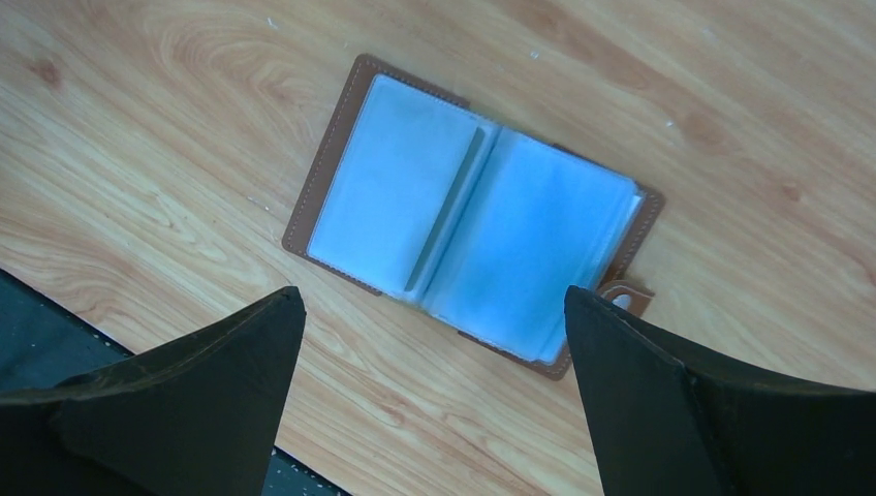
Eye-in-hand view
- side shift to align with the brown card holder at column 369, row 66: 2.5 centimeters to the left.
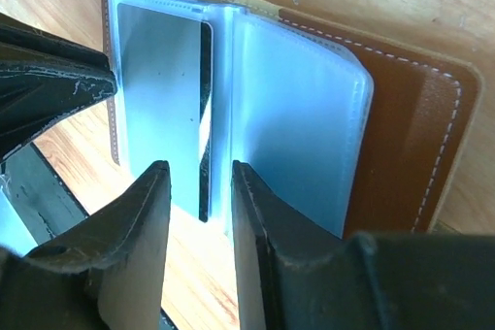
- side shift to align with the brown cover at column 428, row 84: 6.4 centimeters to the right.
